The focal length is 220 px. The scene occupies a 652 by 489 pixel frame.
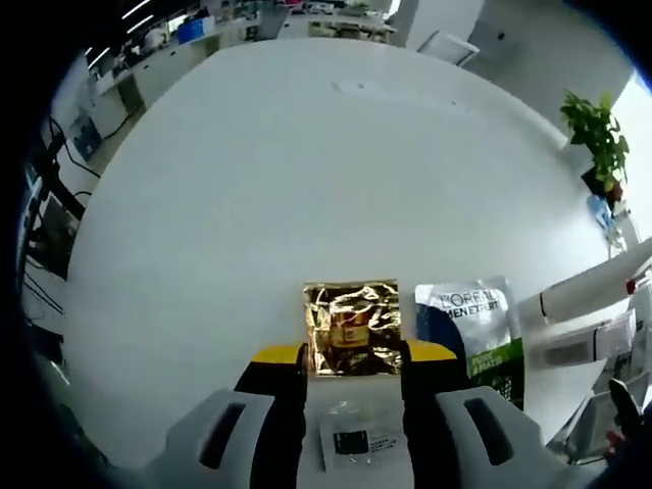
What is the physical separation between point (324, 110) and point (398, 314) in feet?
0.856

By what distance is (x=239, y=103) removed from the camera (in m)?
0.261

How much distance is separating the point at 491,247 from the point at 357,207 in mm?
144

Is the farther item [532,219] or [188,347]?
[532,219]

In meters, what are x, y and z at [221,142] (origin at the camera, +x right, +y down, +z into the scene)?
(-0.128, -0.122, 0.218)

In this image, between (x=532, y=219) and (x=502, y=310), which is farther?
(x=532, y=219)

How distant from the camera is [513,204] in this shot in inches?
8.06

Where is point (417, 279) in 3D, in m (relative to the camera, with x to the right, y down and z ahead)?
(0.071, 0.027, 0.157)

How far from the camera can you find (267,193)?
185 millimetres

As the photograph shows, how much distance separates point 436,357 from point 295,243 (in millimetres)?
125

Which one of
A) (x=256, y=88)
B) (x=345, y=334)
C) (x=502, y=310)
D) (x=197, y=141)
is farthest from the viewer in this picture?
(x=256, y=88)

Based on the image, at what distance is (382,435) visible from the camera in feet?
0.341

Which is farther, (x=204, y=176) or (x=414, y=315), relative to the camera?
(x=204, y=176)

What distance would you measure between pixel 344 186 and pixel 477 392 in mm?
182

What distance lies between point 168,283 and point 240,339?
82 mm

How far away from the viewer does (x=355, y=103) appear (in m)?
0.266

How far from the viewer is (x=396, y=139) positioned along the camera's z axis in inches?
9.12

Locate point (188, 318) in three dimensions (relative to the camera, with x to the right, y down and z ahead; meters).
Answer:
(-0.108, 0.055, 0.136)

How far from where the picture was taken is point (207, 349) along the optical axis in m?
0.127

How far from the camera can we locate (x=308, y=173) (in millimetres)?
198

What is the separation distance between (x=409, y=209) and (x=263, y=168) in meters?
0.145

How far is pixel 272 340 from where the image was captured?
13.4cm

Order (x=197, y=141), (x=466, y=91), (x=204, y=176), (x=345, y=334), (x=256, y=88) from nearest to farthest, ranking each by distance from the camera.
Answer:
1. (x=345, y=334)
2. (x=204, y=176)
3. (x=197, y=141)
4. (x=256, y=88)
5. (x=466, y=91)
